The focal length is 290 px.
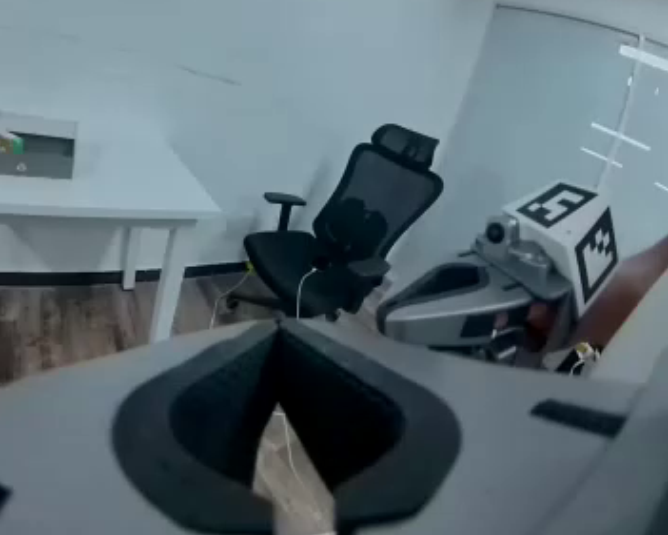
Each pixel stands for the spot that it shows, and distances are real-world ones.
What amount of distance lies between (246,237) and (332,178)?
0.716 meters

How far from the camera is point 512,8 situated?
1.332m

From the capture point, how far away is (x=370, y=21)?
1.113 metres

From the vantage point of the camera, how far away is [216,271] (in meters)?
1.495

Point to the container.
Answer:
[31, 153]

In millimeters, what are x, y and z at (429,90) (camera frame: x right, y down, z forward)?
(725, -1191, 1765)

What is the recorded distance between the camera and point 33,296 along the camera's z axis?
82.3cm

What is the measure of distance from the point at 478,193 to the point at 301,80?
1353 mm

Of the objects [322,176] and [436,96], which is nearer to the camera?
[322,176]

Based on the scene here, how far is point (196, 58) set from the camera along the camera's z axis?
0.755 meters

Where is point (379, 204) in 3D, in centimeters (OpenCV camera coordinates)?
(20.6, -27.0, 126.3)

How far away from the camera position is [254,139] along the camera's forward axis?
3.731 feet

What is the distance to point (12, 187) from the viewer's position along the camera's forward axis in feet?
1.053

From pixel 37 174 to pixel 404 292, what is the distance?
0.688m

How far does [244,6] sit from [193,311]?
135.1 centimetres

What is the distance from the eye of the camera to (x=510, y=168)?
1.658 metres

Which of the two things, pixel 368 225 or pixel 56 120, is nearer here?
pixel 56 120

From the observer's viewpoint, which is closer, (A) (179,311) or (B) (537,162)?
(A) (179,311)
